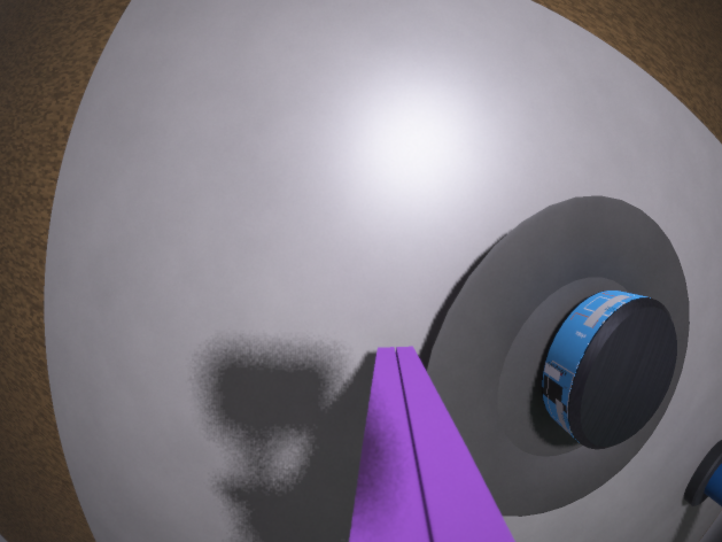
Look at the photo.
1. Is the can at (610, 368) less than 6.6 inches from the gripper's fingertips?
yes
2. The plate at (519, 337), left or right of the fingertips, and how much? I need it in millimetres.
64 millimetres to the right
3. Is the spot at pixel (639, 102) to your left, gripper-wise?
no
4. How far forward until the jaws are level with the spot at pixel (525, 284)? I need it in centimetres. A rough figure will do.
1 centimetre
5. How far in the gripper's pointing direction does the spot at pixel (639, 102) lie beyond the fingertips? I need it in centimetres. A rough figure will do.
4 centimetres
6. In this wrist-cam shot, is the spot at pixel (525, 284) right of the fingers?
yes
